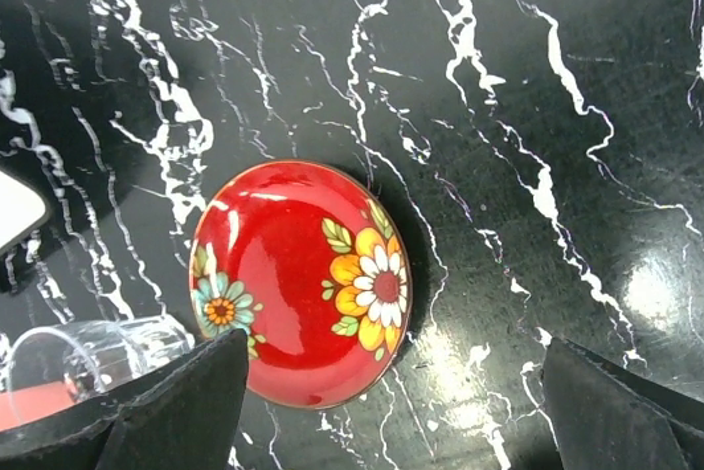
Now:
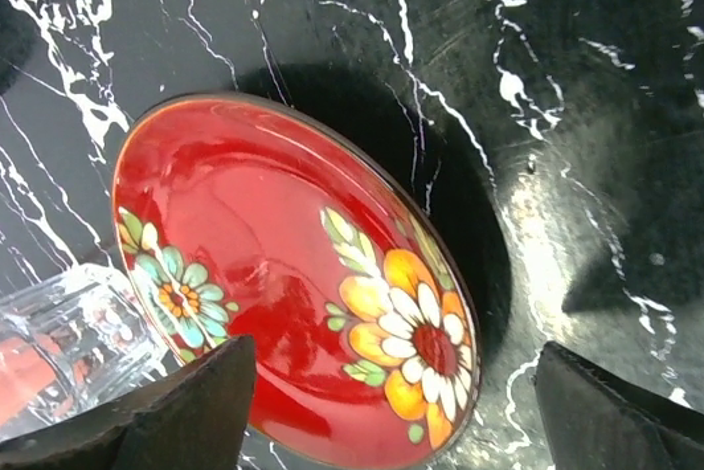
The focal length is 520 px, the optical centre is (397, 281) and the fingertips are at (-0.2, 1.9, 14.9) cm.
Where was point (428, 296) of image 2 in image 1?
[380, 252]
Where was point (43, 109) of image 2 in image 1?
[145, 208]
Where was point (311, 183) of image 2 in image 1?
[316, 205]
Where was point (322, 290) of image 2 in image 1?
[319, 273]
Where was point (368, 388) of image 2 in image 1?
[347, 338]
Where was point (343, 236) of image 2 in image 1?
[333, 233]
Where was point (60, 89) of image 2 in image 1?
[162, 193]
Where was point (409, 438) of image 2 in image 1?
[375, 360]
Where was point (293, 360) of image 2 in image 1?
[298, 336]
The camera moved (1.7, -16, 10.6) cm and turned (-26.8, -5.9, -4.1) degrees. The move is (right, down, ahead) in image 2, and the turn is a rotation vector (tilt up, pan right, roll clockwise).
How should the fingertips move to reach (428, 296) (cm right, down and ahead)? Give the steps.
Match in image 1: (380, 252)
Lens distortion: small
Corrected for the turn = (380, 252) rotated by (26.8, 5.9, 4.1) degrees = (448, -19)
Disparity in y = -19 - 296 = -315 px
Pixels from centre = -19 - 281 = -300 px
Depth = (focal length · move down - pixels from centre · move ahead) / disparity = (520 · (-16) - (-300) · 10.6) / (-315) = (-8320 - (-3180)) / (-315) = -5140 / (-315) = 16.3 cm
Right of the camera = (x - centre x) · depth / focal length = (428 - 397) · 16.3 / 520 = 1.0 cm
Down from the camera = (y - centre y) · depth / focal length = (296 - 281) · 16.3 / 520 = 0.5 cm
Offset = (right, down, depth) - fingertips = (1.0, 0.5, 16.3) - (-0.2, 1.9, 14.9) = (1.2, -1.4, 1.4) cm
Between the fingers? no
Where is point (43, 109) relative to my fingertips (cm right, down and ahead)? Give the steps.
Match in image 1: (145, 208)
Lens distortion: small
Corrected for the turn = (145, 208) rotated by (26.8, 5.9, 4.1) degrees = (181, -90)
Disparity in y = -90 - 109 = -199 px
Pixels from centre = -90 - 281 = -371 px
Depth = (focal length · move down - pixels from centre · move ahead) / disparity = (520 · (-16) - (-371) · 10.6) / (-199) = (-8320 - (-3932.6)) / (-199) = -4387.4 / (-199) = 22.0 cm
Right of the camera ≈ -15.2 cm
Down from the camera ≈ -7.4 cm
Offset = (right, down, depth) - fingertips = (-15.2, -7.4, 22.0) - (-0.2, 1.9, 14.9) = (-15.0, -9.3, 7.1) cm
Between the fingers? no
